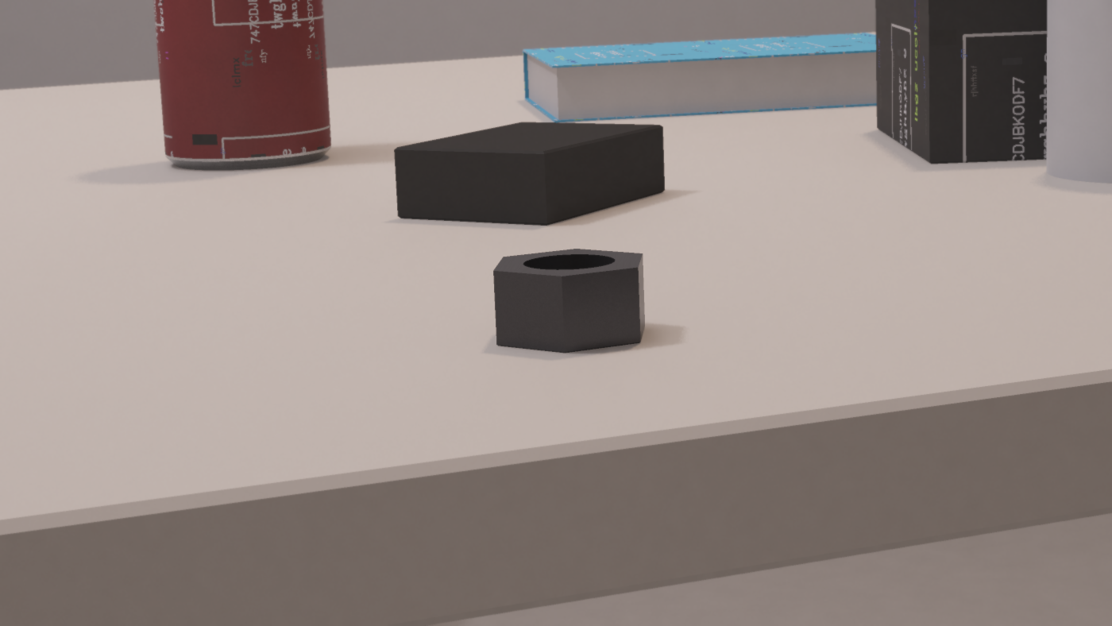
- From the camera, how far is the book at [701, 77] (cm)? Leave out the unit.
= 95.6
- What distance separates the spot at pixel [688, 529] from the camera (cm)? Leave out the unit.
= 39.1
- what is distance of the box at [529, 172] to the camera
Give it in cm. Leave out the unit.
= 64.1
